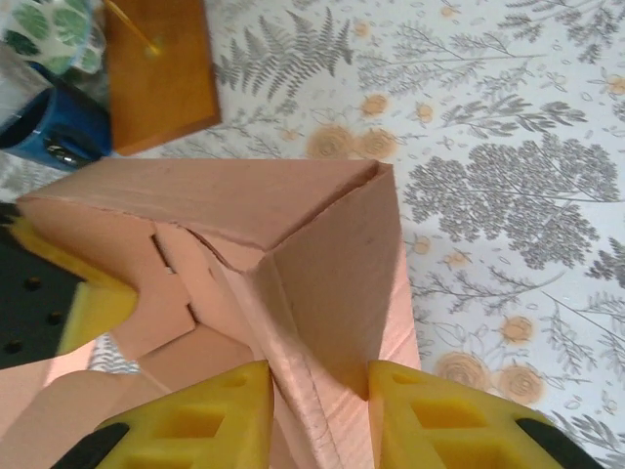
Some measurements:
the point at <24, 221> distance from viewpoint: 170 mm
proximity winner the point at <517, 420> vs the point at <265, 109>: the point at <517, 420>
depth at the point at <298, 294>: 74 mm
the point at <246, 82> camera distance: 388 mm
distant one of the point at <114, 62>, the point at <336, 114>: the point at <114, 62>
